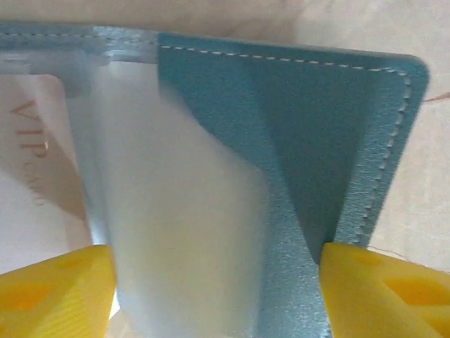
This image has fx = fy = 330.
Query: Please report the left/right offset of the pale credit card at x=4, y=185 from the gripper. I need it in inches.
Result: Left by 2.2 inches.
